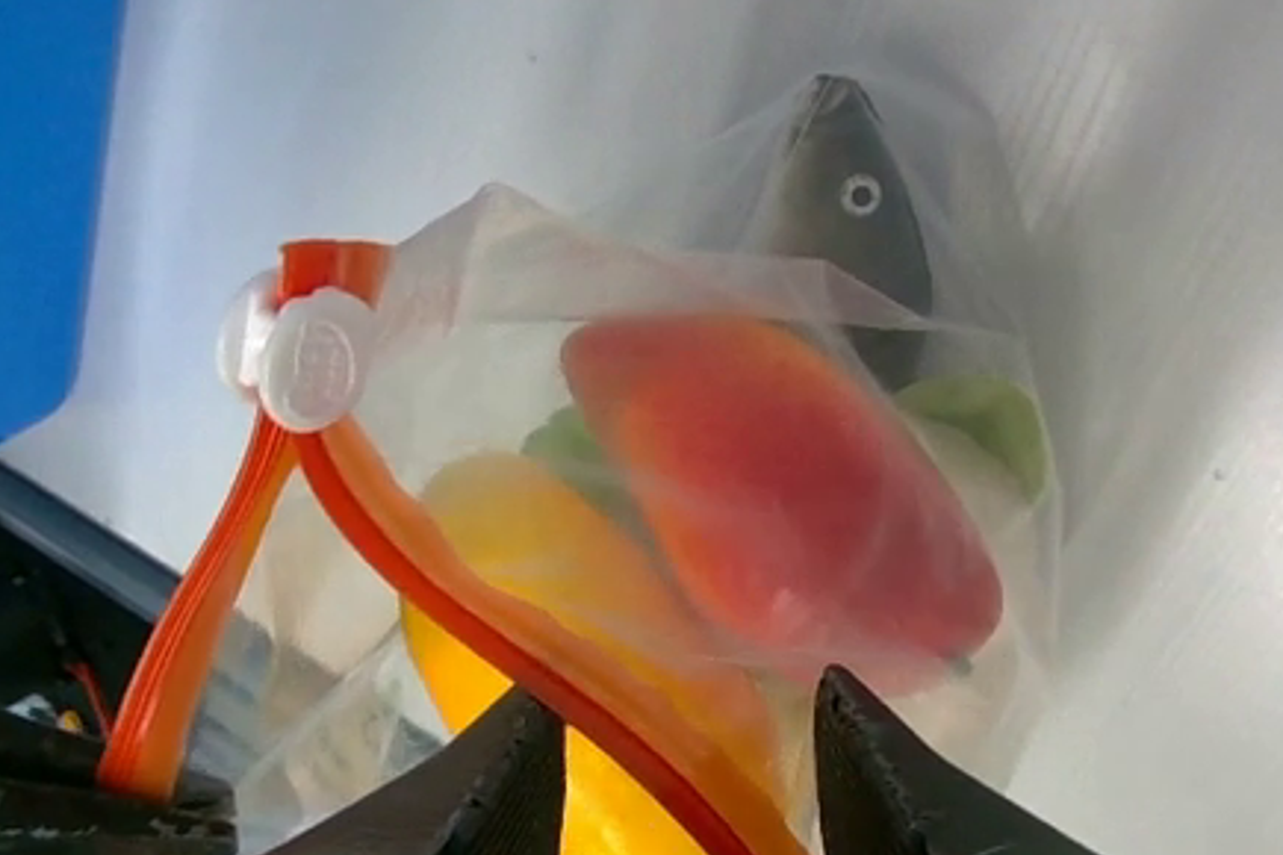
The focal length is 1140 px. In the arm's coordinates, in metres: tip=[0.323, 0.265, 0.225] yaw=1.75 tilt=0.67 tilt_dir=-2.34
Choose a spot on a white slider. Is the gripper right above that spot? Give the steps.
White slider: pixel (311, 358)
Where the gripper would land: (959, 384)
Gap right in the image ≈ -0.046 m
Gap up in the image ≈ 0.040 m
Image right, in the arm's axes = (cos(yaw), sin(yaw)) = (cos(1.75), sin(1.75)) = (-0.178, 0.984)
Image up, in the arm's axes = (-sin(yaw), cos(yaw)) = (-0.984, -0.178)
Move = gap right × image right + gap up × image up = -0.046 × (-0.178, 0.984) + 0.040 × (-0.984, -0.178) = (-0.031, -0.052) m
Goal = tip + move = (0.323, 0.265) + (-0.031, -0.052) = (0.292, 0.213) m
Distance to move = √((-0.031)² + (-0.052)²) = 0.061 m
Lined up (within 0.02 m)? 0.061 ≥ 0.02, so no
